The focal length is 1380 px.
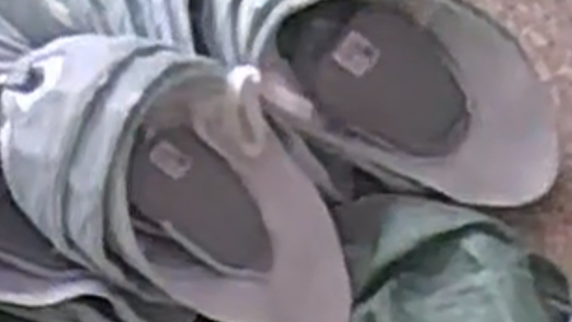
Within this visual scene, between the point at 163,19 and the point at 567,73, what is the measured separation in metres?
0.348

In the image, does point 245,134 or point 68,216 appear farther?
point 245,134

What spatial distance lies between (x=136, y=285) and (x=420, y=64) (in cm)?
28.5

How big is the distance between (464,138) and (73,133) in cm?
31.7

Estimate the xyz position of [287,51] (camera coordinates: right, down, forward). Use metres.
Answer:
(0.001, -0.084, 1.051)

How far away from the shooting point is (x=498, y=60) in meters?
1.019

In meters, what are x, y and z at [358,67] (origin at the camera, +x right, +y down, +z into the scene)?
(0.054, -0.069, 1.021)

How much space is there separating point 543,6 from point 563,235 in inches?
9.59

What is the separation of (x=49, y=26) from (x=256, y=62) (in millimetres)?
171

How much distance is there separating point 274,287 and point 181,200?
0.090 metres

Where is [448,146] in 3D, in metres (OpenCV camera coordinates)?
(0.123, -0.011, 1.051)

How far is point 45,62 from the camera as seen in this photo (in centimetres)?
91.5

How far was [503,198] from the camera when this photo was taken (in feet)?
3.292

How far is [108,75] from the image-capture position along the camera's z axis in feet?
2.957

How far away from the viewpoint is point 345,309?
97.0cm

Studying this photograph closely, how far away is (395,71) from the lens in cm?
104.4

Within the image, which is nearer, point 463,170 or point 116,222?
point 116,222

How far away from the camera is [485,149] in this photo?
102.7cm

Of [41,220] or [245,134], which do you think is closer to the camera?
[41,220]

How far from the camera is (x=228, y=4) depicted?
3.356 ft

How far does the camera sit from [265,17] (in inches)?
39.83
